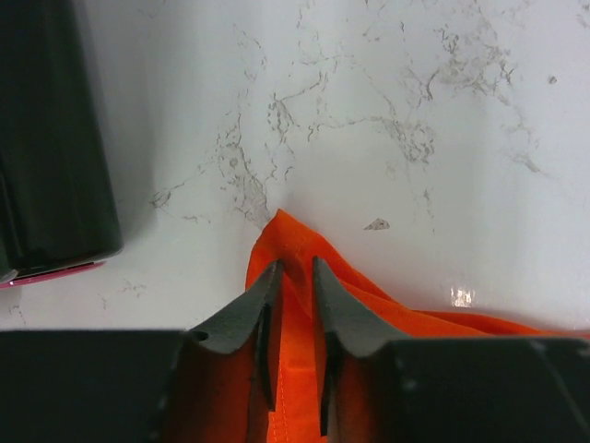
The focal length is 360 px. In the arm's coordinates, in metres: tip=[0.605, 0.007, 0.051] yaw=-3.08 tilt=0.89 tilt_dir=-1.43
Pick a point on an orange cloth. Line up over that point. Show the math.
Orange cloth: pixel (289, 232)
Where the gripper would land: (301, 263)
Error right in the picture: about -0.006 m
Error up in the picture: about 0.014 m
Picture right, in the arm's axes = (cos(yaw), sin(yaw)) = (cos(-3.08), sin(-3.08)) = (-0.998, -0.062)
Picture up, in the arm's axes = (-sin(yaw), cos(yaw)) = (0.062, -0.998)
Move = error right * picture right + error up * picture up = -0.006 * (-0.998, -0.062) + 0.014 * (0.062, -0.998) = (0.007, -0.014) m
Goal = tip + move = (0.605, 0.007) + (0.007, -0.014) = (0.612, -0.007) m
Distance to move = sqrt(0.007^2 + (-0.014)^2) = 0.016 m
Lined up already (within 0.02 m)? 0.016 < 0.02, so yes
